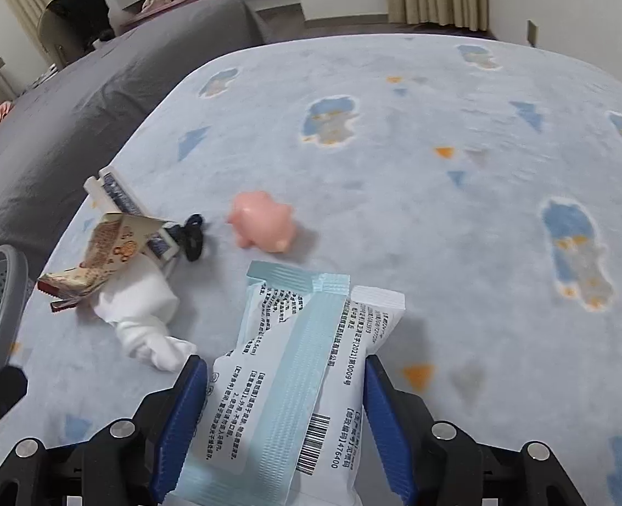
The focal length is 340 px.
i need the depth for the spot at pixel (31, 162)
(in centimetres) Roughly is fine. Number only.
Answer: 46
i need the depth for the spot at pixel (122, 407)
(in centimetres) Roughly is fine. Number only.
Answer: 17
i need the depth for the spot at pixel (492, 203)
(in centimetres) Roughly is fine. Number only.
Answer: 21
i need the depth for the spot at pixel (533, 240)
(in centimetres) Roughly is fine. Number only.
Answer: 19
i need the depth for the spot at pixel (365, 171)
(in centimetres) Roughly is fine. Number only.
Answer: 25
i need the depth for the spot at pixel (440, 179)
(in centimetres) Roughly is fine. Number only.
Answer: 23
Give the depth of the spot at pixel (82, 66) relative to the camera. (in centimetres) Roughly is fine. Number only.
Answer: 93
